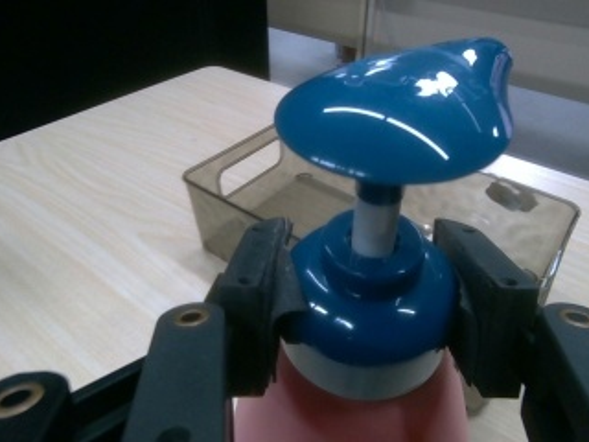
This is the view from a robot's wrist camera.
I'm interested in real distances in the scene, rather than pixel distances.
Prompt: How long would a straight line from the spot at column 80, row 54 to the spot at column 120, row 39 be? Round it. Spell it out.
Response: Thirteen centimetres.

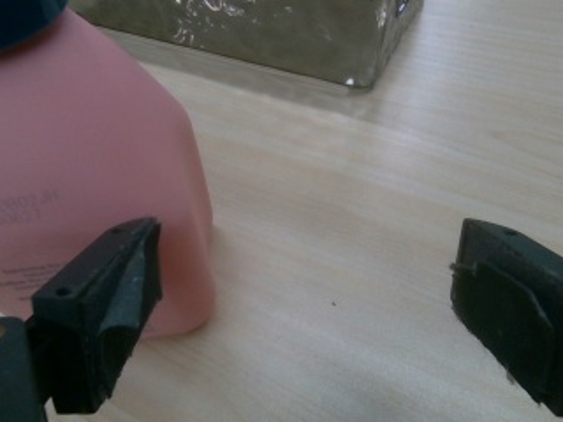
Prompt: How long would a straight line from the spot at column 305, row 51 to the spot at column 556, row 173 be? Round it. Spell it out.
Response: Fifteen centimetres.

